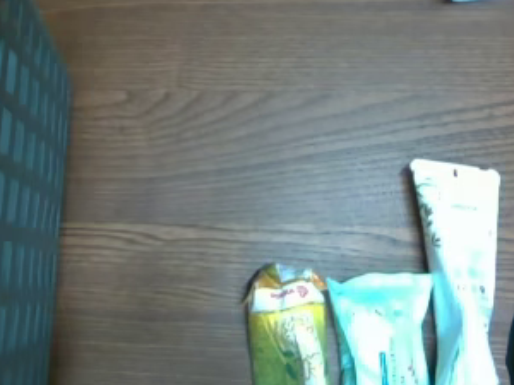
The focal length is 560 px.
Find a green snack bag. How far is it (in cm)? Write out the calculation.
Pixel: (285, 298)
Endpoints: (250, 352), (325, 346)
Span in pixels = √((325 - 250)² + (352 - 346)²) = 75 px
Real span ≈ 5.9 cm
Depth = focal length × real span / span in pixels = 560 × 5.9 / 75 = 44.1 cm
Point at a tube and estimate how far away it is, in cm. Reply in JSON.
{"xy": [456, 187], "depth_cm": 45.4}
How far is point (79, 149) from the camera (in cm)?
50.7
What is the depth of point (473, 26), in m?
0.515
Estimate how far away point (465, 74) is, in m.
0.503
